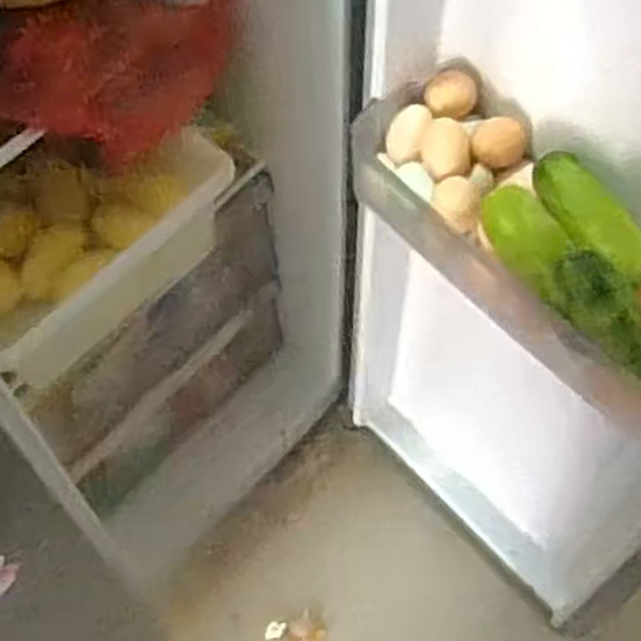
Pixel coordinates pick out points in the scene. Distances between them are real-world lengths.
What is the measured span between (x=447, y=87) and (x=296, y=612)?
2.836 ft

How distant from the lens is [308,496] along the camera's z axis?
1434 millimetres

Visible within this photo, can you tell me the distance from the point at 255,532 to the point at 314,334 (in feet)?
1.02

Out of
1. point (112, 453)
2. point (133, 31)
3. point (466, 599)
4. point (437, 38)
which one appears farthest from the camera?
point (466, 599)

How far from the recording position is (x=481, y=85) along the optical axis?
792 mm

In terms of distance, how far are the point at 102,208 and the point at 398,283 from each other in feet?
1.48

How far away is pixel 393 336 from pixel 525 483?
0.865 feet

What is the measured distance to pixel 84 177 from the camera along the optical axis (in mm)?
1011

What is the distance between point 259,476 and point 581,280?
2.827 ft

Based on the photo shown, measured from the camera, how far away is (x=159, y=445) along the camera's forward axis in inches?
51.69

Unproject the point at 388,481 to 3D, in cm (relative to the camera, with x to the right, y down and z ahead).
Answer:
(10.2, 24.5, 143.3)

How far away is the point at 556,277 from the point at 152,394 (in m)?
0.74

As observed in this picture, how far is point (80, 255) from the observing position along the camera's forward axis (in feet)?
3.25

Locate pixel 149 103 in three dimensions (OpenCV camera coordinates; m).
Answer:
(-0.179, -0.226, 0.970)

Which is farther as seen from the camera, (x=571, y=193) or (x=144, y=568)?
(x=144, y=568)

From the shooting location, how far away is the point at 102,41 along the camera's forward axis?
878mm

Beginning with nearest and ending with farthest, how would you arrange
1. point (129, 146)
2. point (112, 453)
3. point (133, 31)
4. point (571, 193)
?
point (571, 193)
point (133, 31)
point (129, 146)
point (112, 453)

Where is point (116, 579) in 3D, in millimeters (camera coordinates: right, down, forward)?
(-288, 367, 1307)

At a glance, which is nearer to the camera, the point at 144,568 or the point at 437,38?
the point at 437,38

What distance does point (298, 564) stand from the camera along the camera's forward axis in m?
1.40

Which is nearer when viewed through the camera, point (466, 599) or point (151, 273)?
point (151, 273)

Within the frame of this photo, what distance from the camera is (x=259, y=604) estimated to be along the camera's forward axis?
1371mm

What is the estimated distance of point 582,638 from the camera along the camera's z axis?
51.86 inches
